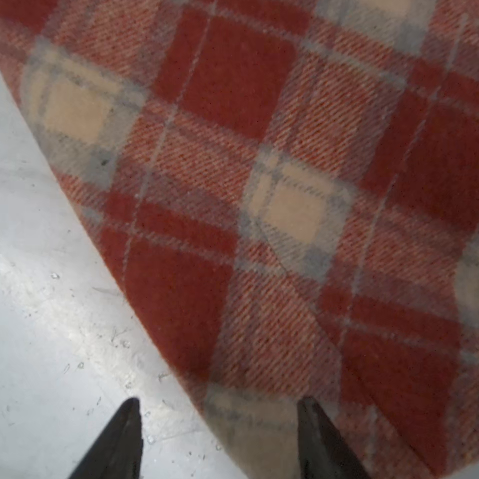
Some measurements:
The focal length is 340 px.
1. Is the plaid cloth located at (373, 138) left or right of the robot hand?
I'd say right.
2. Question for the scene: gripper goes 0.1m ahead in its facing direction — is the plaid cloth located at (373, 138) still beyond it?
no
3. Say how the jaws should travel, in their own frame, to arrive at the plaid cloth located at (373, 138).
Move the gripper 0.060m to the right, 0.057m up and 0.071m forward.
